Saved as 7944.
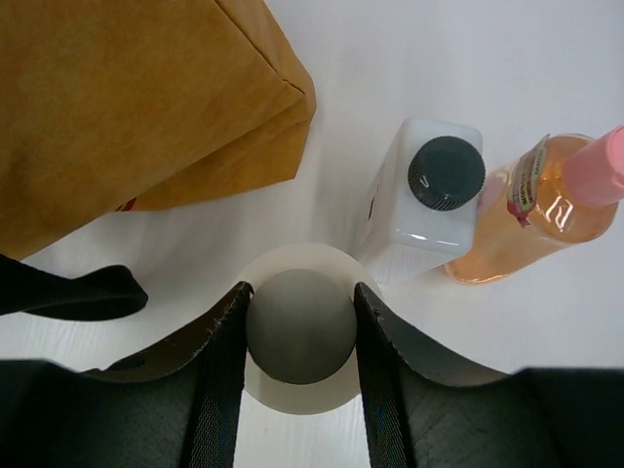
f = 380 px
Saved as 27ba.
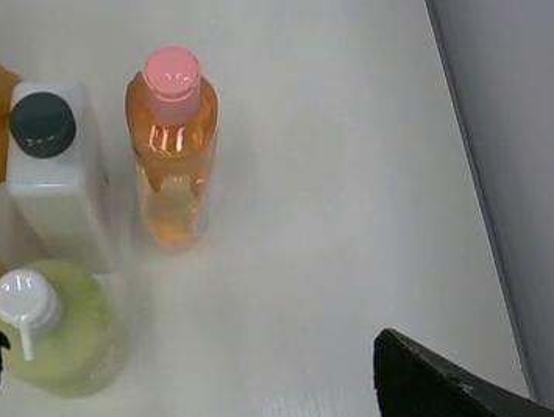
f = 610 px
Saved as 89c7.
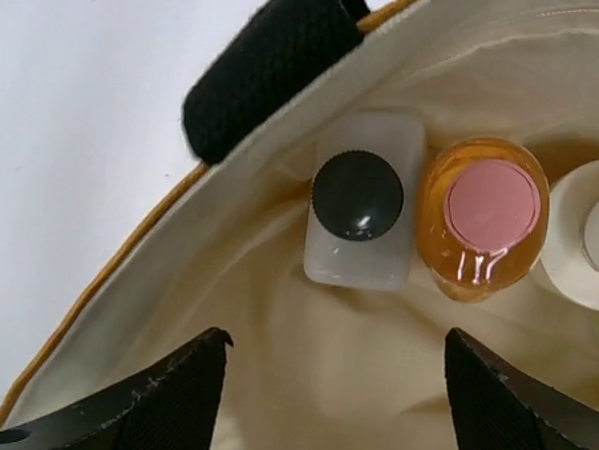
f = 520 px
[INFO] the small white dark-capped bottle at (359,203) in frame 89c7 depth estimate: 20.4 cm
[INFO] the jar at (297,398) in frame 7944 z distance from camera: 14.8 cm
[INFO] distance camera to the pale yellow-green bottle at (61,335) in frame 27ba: 32.6 cm
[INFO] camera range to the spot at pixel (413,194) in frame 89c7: 20.8 cm
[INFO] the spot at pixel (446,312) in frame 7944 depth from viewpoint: 34.5 cm
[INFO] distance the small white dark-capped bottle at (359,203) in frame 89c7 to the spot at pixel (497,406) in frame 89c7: 11.8 cm
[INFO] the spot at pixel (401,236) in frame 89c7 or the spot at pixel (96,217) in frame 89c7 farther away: The spot at pixel (96,217) in frame 89c7
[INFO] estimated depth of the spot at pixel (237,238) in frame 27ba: 50.1 cm
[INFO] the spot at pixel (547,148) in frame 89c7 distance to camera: 23.7 cm
